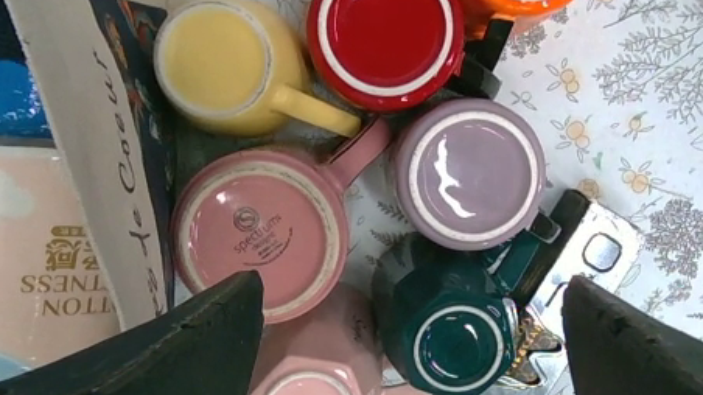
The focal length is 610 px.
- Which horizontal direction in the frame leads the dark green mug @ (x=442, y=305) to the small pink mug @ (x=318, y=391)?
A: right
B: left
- B
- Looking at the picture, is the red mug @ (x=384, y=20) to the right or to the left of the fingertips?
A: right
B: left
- B
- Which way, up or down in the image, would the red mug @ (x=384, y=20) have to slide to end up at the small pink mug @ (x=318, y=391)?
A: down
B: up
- A
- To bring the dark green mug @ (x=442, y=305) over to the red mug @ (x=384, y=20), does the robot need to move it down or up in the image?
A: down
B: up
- B
